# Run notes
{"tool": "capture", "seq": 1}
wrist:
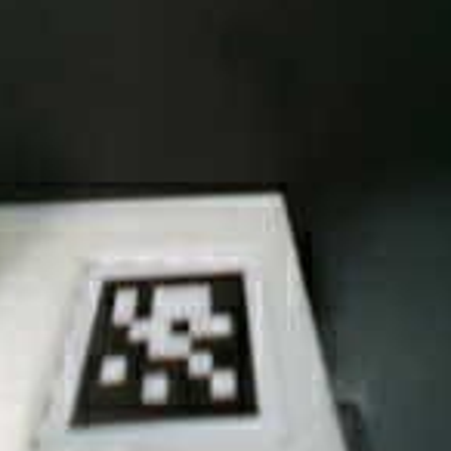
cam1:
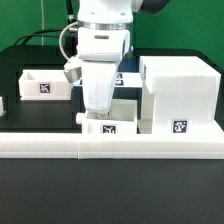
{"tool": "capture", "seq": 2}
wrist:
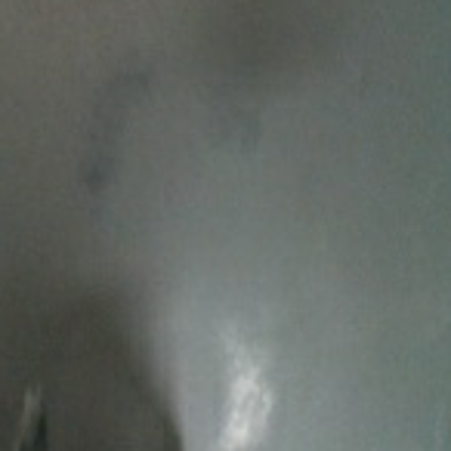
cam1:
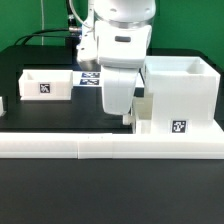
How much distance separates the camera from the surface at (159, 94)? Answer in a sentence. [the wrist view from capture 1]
I'd estimate 8.0 cm.

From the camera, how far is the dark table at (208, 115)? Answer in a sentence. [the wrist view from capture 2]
The dark table at (208, 115) sits about 11.4 cm away.

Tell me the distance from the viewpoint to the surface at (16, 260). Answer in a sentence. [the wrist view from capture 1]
It's about 7.3 cm away.

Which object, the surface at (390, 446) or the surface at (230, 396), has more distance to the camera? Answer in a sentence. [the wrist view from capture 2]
My answer is the surface at (390, 446).

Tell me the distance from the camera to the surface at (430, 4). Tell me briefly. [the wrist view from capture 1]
About 7.9 cm.

